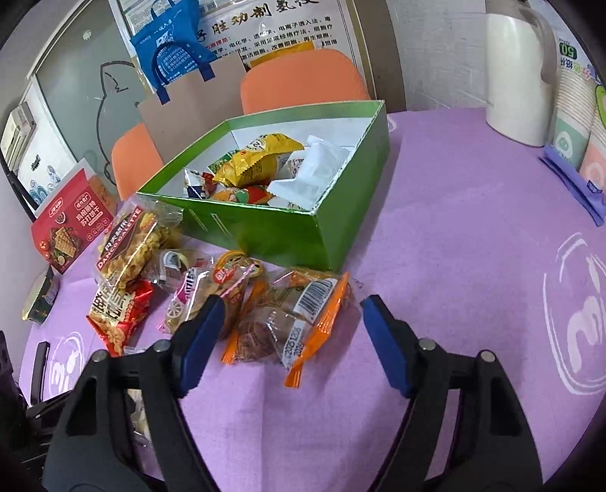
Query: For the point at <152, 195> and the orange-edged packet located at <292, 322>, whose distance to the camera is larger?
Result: The point at <152, 195>, it's more distant.
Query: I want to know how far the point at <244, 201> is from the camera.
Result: About 0.24m.
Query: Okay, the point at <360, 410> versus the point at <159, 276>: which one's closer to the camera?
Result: The closer one is the point at <360, 410>.
